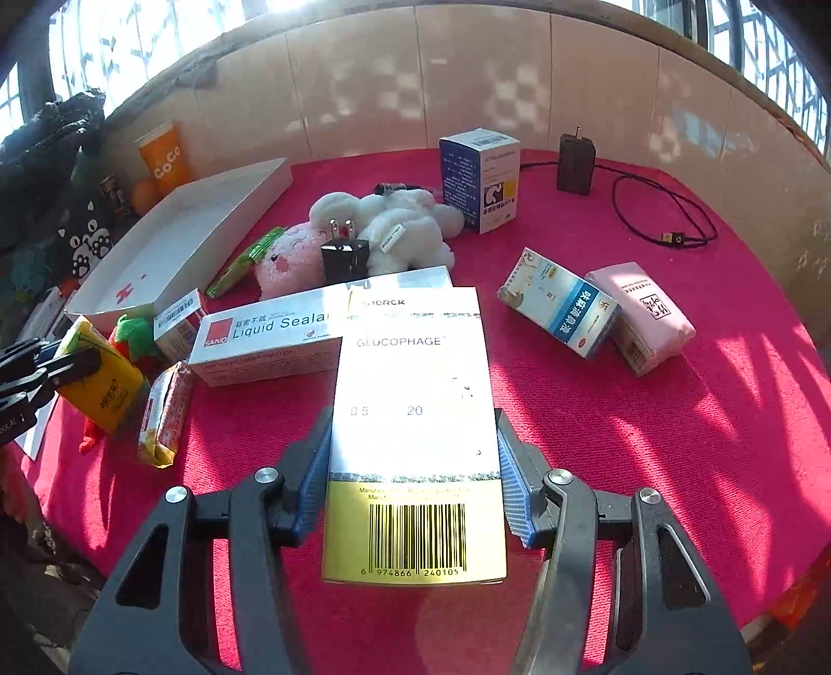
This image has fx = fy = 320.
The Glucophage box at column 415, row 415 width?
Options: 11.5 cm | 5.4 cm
5.4 cm
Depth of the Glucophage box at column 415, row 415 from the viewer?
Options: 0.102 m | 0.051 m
0.102 m
